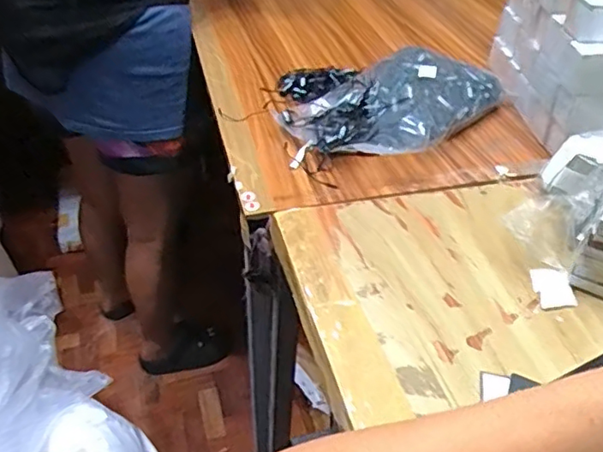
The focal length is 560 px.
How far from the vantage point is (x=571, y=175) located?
54.0 cm

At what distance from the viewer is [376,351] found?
16.70 inches

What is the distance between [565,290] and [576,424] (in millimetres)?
300

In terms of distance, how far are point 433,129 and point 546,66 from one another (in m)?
0.148

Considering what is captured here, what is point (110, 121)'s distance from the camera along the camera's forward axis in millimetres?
934

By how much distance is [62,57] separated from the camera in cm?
84.8

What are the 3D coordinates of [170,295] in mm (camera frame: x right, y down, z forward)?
(-352, 188, 1521)

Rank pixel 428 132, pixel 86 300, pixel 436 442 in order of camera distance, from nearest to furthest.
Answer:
pixel 436 442, pixel 428 132, pixel 86 300

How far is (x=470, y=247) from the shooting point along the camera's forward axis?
1.697 ft

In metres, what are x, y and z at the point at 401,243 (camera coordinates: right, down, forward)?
(0.091, 0.016, 0.513)

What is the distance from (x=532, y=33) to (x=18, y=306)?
0.839m

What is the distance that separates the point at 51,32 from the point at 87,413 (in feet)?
1.866

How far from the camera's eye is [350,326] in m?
0.439

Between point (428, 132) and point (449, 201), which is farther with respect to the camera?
point (428, 132)

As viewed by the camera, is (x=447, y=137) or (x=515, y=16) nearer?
(x=447, y=137)

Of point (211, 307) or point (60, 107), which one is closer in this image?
point (60, 107)

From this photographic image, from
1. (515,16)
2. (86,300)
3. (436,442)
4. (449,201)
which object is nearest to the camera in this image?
(436,442)

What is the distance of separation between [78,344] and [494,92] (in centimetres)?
124.0

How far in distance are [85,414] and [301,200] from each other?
51.9 centimetres

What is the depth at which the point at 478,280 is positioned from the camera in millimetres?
486

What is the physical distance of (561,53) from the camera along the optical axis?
60.9cm

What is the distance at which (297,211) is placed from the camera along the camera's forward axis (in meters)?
0.539

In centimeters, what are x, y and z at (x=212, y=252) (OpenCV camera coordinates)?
(-23.4, 6.9, 149.1)
